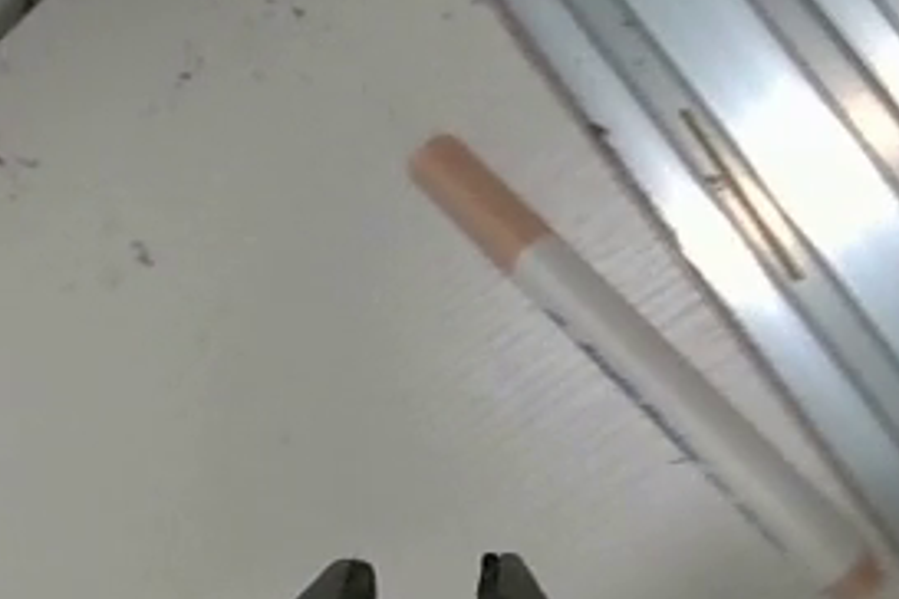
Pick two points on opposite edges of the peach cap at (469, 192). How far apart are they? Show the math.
Real size ≈ 3.0 cm
Edges: (423, 146), (525, 248)
Size in pixels = √((525 − 423)² + (248 − 146)²) = 144 px
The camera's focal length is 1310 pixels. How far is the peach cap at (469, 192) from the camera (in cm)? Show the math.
Depth = focal length × real size ÷ size in pixels = 1310 × 3.0 ÷ 144 = 27.3 cm
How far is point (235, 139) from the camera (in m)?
0.283
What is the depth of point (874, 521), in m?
0.254
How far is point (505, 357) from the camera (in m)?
0.269
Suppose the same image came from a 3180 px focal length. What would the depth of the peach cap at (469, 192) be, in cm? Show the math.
Depth = focal length × real size ÷ size in pixels = 3180 × 3.0 ÷ 144 = 66.2 cm
